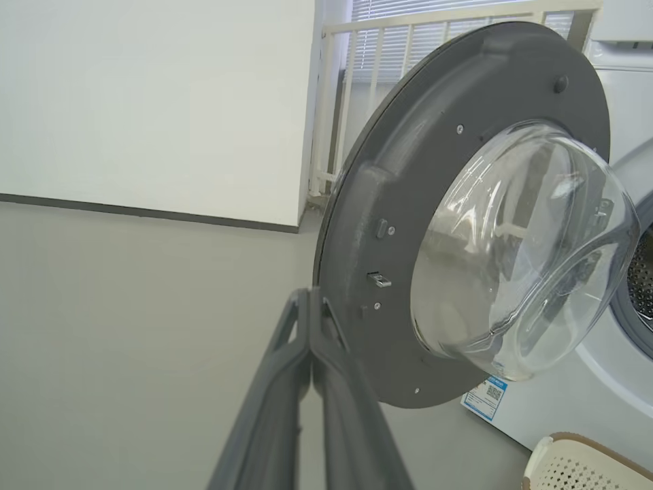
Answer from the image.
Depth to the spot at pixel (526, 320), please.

31 centimeters, roughly.

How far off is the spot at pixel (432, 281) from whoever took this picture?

I'd say 30 centimeters.

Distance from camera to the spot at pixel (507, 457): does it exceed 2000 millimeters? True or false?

False.

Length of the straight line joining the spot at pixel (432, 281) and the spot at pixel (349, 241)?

Around 10 centimeters, point to point.

